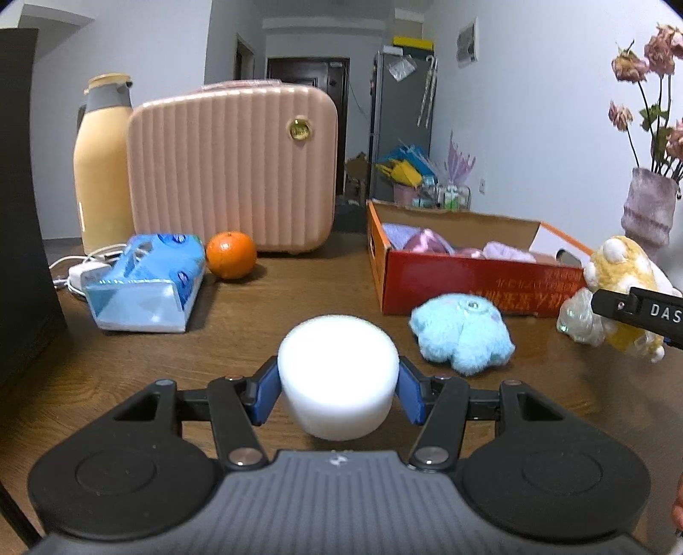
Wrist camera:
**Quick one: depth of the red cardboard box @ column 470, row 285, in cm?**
Around 30.1 cm.

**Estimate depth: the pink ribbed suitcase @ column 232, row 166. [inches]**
Around 14.8 in.

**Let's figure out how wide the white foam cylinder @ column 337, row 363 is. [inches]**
Around 2.0 in.

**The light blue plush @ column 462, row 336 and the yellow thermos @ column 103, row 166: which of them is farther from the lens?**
The yellow thermos.

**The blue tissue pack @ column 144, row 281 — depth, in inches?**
Around 9.5 in.

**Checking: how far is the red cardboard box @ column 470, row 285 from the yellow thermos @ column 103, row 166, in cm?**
Around 53.1 cm.

